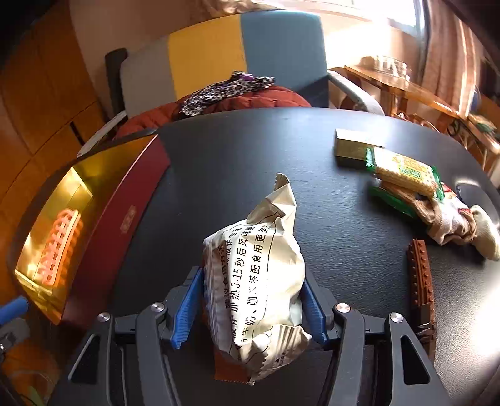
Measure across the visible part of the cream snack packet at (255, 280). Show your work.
Physical span: about 5.2 cm
Endpoints: (204, 288), (305, 273)
Span in pixels = sqrt((305 - 204)^2 + (288 - 273)^2) = 102 px
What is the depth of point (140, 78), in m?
0.717
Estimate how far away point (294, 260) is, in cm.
9.2
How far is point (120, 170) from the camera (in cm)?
29.6
